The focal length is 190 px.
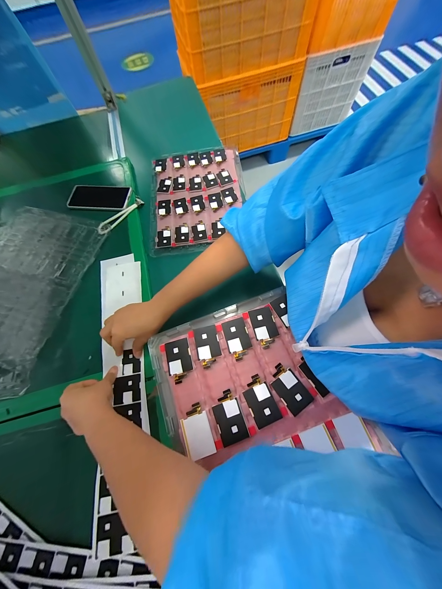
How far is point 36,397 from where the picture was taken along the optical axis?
1.186 feet

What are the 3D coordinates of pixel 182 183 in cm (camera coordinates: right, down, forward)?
(-10.5, -30.2, 52.4)

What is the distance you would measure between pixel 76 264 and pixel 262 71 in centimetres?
142.0

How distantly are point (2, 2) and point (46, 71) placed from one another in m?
0.132

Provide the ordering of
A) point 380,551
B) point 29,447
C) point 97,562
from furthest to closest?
point 29,447, point 97,562, point 380,551

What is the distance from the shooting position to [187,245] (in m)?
0.467

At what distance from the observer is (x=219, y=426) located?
0.805 ft

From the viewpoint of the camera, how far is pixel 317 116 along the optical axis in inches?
52.71

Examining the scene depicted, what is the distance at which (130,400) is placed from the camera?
346 millimetres

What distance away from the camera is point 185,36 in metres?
0.837

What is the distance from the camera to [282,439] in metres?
0.239

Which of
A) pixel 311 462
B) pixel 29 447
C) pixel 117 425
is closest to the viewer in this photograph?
pixel 311 462

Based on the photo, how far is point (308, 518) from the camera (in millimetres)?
106

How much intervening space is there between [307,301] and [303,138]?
5.839 ft

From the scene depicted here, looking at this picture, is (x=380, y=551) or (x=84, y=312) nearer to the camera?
(x=380, y=551)

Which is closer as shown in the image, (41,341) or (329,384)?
(329,384)

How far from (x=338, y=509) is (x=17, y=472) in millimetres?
496

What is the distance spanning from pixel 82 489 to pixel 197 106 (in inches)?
48.23

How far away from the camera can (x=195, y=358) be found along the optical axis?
0.925 ft

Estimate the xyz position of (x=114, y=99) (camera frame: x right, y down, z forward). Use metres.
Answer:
(-0.362, -0.662, 0.653)

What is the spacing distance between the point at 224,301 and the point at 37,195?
23.88 inches

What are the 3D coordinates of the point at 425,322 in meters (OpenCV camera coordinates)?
(0.172, 0.024, 0.161)
